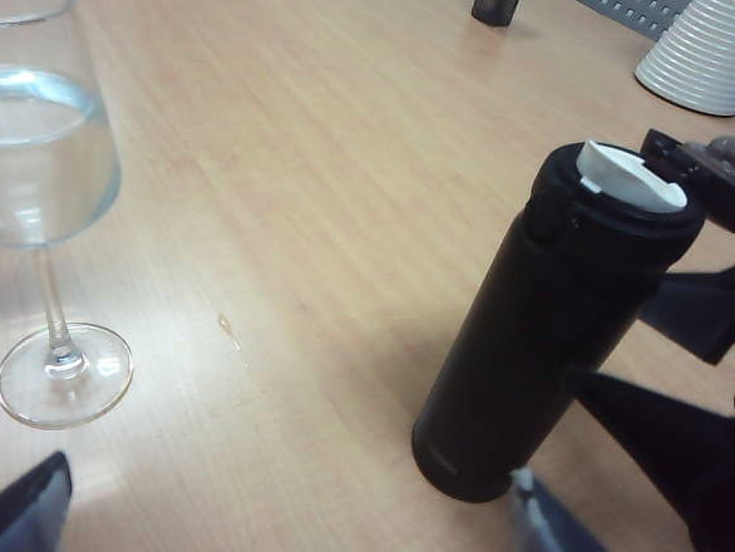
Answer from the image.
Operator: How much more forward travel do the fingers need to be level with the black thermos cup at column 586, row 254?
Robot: 123 millimeters
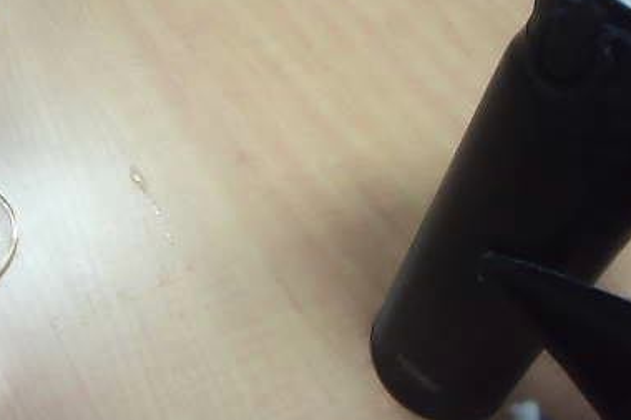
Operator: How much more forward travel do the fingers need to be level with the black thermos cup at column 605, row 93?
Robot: 127 millimeters
